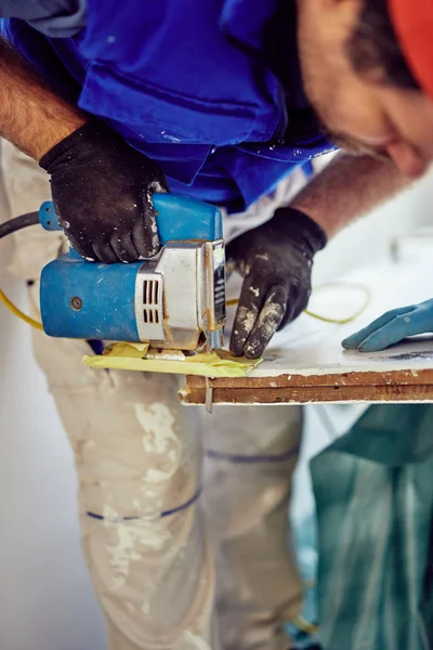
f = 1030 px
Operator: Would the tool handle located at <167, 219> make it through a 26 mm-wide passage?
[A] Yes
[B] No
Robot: [B] No
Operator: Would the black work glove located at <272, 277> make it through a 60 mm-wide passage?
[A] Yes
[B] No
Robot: [B] No
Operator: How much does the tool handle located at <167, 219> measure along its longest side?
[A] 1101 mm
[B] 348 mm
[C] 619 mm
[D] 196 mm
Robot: [D] 196 mm
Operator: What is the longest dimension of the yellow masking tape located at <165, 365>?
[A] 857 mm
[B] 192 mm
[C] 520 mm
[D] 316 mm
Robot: [B] 192 mm
